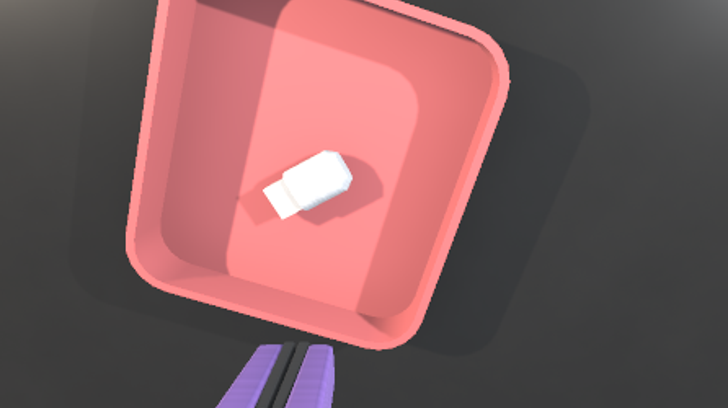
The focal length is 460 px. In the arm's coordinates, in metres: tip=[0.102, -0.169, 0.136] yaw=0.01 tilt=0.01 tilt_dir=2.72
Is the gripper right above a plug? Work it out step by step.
Plug: at (309, 183)
Where the gripper would land: (382, 154)
Error right in the picture ≈ -0.046 m
Error up in the picture ≈ -0.016 m
Picture right, in the arm's axes = (cos(yaw), sin(yaw)) = (cos(0.01), sin(0.01)) = (1.000, 0.010)
Picture up, in the arm's axes = (-sin(yaw), cos(yaw)) = (-0.010, 1.000)
Move = error right · picture right + error up · picture up = -0.046 · (1.000, 0.010) + (-0.016) · (-0.010, 1.000) = (-0.046, -0.016) m
New position = tip + move = (0.102, -0.169) + (-0.046, -0.016) = (0.056, -0.185) m
Length of the move = √((-0.046)² + (-0.016)²) = 0.049 m
Lined up (within 0.02 m)? 0.049 ≥ 0.02, so no
